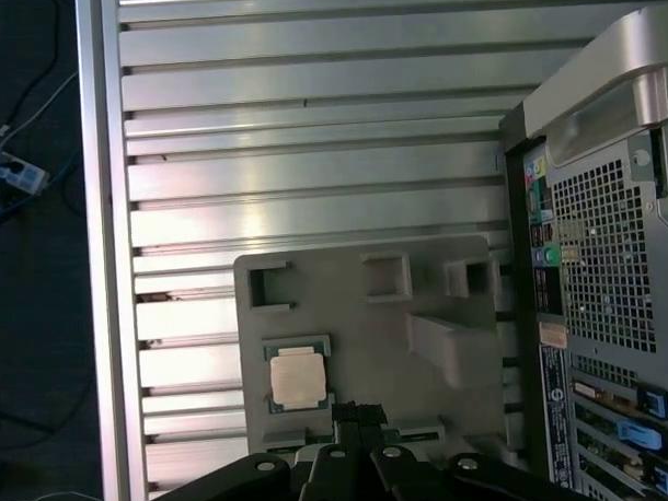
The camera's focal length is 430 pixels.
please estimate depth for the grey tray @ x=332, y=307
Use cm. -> 36.2
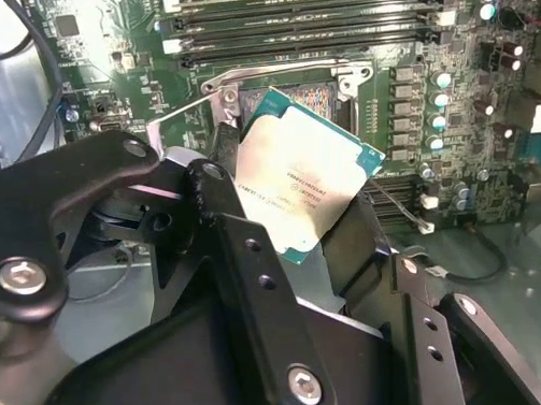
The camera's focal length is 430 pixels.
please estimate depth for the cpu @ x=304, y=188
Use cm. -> 14.4
